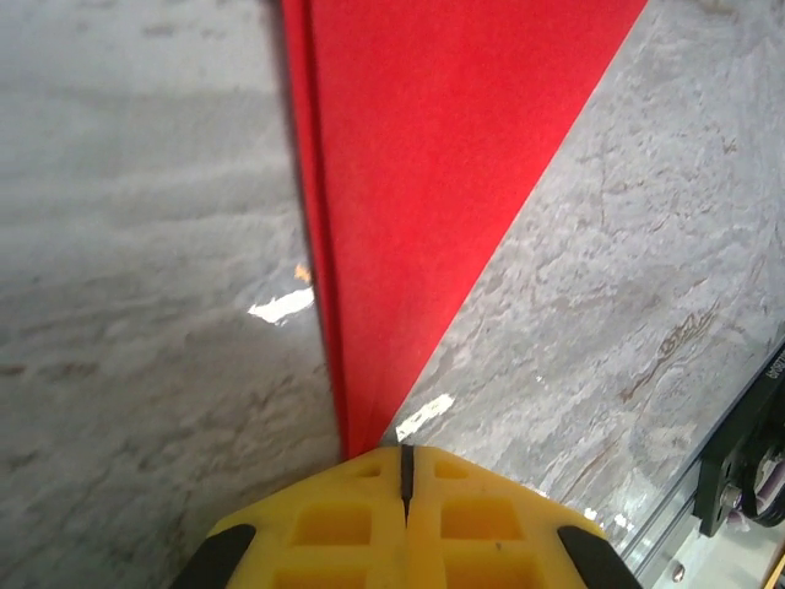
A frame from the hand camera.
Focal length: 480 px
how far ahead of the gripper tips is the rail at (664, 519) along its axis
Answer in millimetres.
94
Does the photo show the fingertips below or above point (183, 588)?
above
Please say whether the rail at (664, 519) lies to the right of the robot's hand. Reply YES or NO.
YES
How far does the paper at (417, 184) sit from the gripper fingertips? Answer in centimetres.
5.5
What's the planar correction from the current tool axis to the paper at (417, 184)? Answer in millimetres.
2 to the right; 54 up
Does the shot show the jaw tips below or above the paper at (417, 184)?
below
